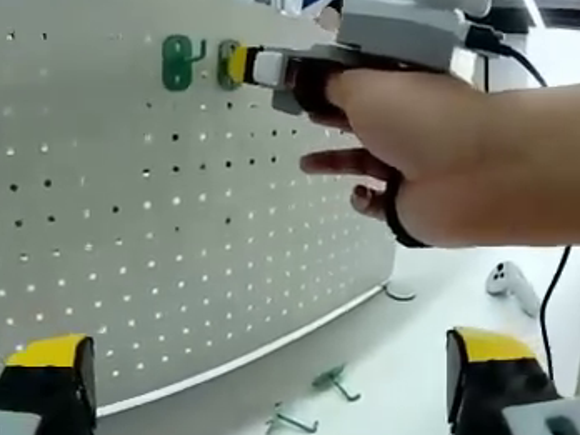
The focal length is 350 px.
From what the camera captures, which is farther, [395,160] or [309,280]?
[309,280]

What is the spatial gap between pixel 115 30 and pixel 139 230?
15.4 centimetres

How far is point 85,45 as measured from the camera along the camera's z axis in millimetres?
190

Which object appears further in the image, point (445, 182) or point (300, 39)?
point (300, 39)

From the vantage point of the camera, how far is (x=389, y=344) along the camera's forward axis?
42.8 cm

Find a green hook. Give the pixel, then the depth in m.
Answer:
(177, 62), 0.241 m

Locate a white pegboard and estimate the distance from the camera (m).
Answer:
(64,217), 0.216 m

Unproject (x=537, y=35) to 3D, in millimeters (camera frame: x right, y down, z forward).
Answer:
(3856, -2574, 3847)

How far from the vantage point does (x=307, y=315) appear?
17.50 inches

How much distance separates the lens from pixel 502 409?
0.203 ft

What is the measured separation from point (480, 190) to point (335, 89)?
0.089 meters

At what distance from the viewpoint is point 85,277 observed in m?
0.238

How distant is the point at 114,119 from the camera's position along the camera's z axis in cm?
22.2

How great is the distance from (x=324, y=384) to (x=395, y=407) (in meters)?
0.083

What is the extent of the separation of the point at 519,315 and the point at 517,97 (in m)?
0.491

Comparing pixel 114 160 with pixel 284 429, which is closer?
pixel 114 160

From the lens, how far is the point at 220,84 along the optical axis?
0.273 m

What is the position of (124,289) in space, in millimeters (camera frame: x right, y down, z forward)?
(-135, 62, 264)

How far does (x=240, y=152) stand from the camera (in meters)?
0.307
